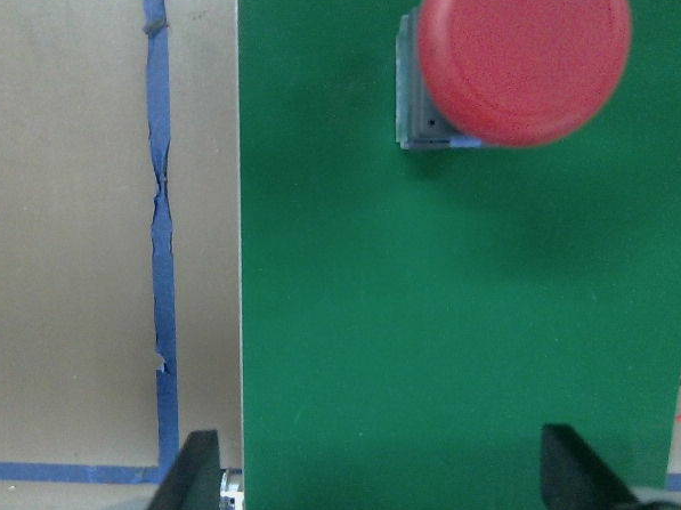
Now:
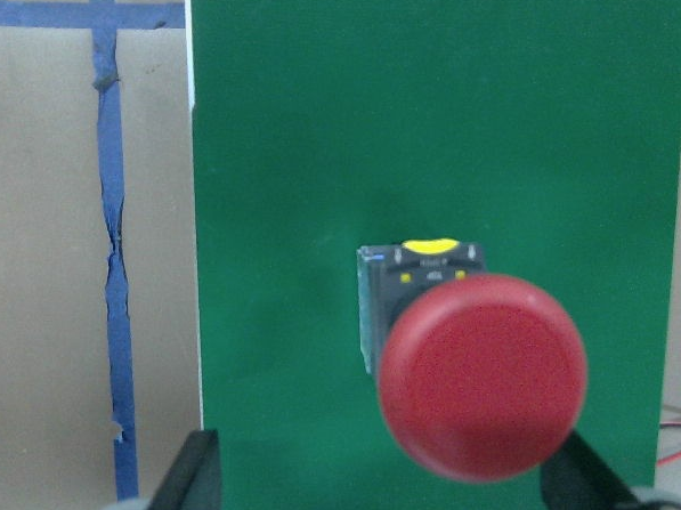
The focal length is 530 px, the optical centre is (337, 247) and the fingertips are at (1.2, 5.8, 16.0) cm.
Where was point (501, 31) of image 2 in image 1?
out of view
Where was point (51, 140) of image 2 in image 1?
[103, 84]
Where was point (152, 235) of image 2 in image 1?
[195, 177]
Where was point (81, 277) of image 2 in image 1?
[129, 217]
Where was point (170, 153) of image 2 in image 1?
[214, 98]
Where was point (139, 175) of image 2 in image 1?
[185, 118]
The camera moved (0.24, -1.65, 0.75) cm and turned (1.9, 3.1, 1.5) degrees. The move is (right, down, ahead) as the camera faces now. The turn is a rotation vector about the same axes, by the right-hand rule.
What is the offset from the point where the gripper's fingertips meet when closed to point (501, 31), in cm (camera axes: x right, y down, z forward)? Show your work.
Same point in image 1: out of view, so can't triangulate
Estimated depth ≈ 15.7 cm
Right of the camera = (x − centre x) × depth ÷ focal length = (501 − 337) × 15.7 ÷ 530 = 4.9 cm
Down from the camera = (y − centre y) × depth ÷ focal length = (31 − 247) × 15.7 ÷ 530 = -6.4 cm
Offset = (right, down, depth) − fingertips = (4.9, -6.4, 15.7) − (1.2, 5.8, 16.0) = (3.7, -12.2, -0.3) cm
Between the fingers? no
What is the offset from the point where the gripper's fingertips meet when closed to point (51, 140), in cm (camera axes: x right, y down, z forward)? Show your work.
Same point in image 1: (103, 84)
Lens distortion: small
With the camera's turn undone = (103, 84) rotated by (-1.9, -3.1, -1.5) degrees = (66, 106)
Disparity in y = 106 − 140 = -34 px
Pixels from centre = 106 − 247 = -141 px
Depth = (focal length × move down − pixels from centre × move ahead) ÷ disparity = (530 × (-1.65) − (-141) × 0.75) ÷ (-34) = (-874.5 − (-105.75)) ÷ (-34) = -768.75 ÷ (-34) = 22.6 cm
Right of the camera = (x − centre x) × depth ÷ focal length = (51 − 337) × 22.6 ÷ 530 = -12.2 cm
Down from the camera = (y − centre y) × depth ÷ focal length = (140 − 247) × 22.6 ÷ 530 = -4.6 cm
Offset = (right, down, depth) − fingertips = (-12.2, -4.6, 22.6) − (1.2, 5.8, 16.0) = (-13.4, -10.4, 6.6) cm
Between the fingers? no
